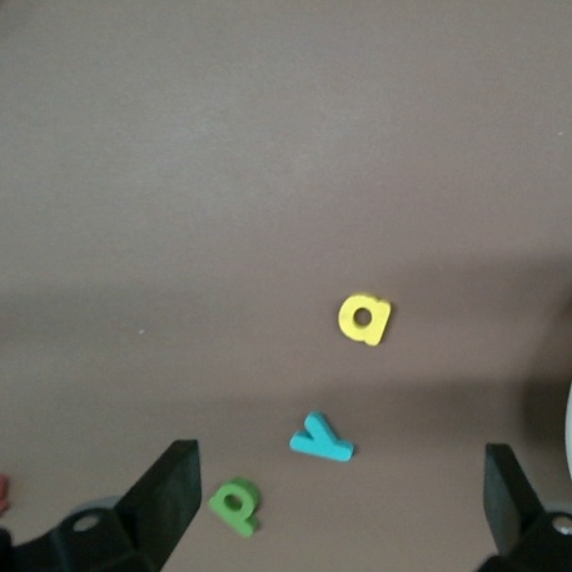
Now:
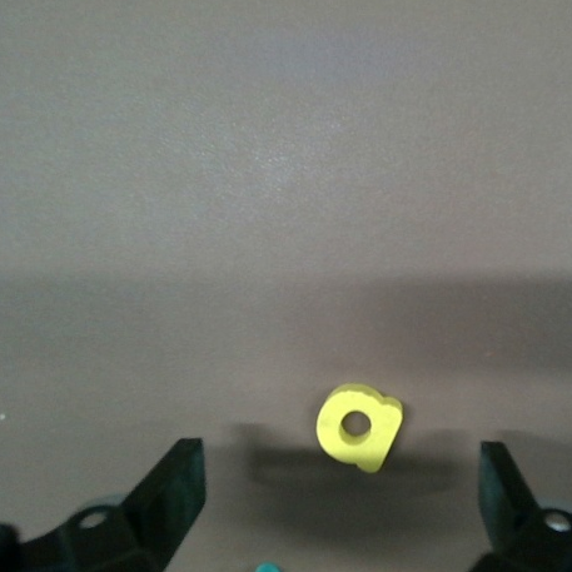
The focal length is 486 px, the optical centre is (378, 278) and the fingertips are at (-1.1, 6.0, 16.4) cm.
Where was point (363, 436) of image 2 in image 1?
[367, 323]
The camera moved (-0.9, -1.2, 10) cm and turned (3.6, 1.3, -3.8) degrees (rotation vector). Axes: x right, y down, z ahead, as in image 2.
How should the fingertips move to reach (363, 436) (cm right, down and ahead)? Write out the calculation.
Same point in image 1: (367, 323)
Lens distortion: small
Corrected for the turn = (367, 323) rotated by (-3.6, -1.3, 3.8) degrees = (352, 353)
Parallax in y = 353 − 436 = -83 px
Pixels from centre = 353 − 278 = 75 px
Depth = (focal length × move down − pixels from centre × move ahead) ÷ parallax = (486 × (-1.2) − 75 × 10) ÷ (-83) = (-583.2 − 750) ÷ (-83) = -1333.2 ÷ (-83) = 16.1 cm
Right of the camera = (x − centre x) × depth ÷ focal length = (363 − 378) × 16.1 ÷ 486 = -0.5 cm
Down from the camera = (y − centre y) × depth ÷ focal length = (436 − 278) × 16.1 ÷ 486 = 5.2 cm
Offset = (right, down, depth) − fingertips = (-0.5, 5.2, 16.1) − (-1.1, 6.0, 16.4) = (0.6, -0.8, -0.3) cm
Is that point where the fingertips would close? yes
